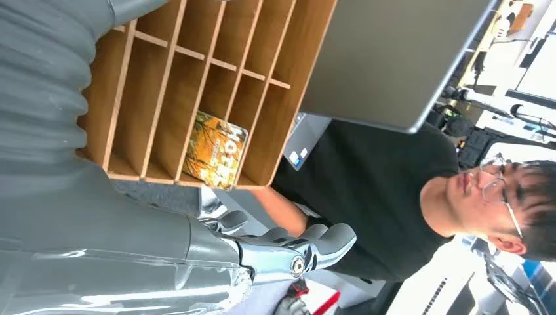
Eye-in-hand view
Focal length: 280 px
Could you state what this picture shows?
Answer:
The picture shows a robotic arm and hand next to a compartmented wooden organiser, with a person in glasses seen in an indoor workspace.
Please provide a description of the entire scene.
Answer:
A grey robotic arm and hand occupy the left and lower parts of the view, beside a wooden organiser divided into compartments that holds a colourful orange and yellow item. A person wearing glasses and a dark T-shirt is near a grey panel resembling a laptop lid. The background is a cluttered indoor workspace, and the image appears rotated sideways.
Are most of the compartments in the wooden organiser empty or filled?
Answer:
Most of the visible compartments are empty.
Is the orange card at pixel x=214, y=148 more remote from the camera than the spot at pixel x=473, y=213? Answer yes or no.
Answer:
no
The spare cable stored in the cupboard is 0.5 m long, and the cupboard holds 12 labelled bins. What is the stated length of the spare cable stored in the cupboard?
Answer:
0.5 m
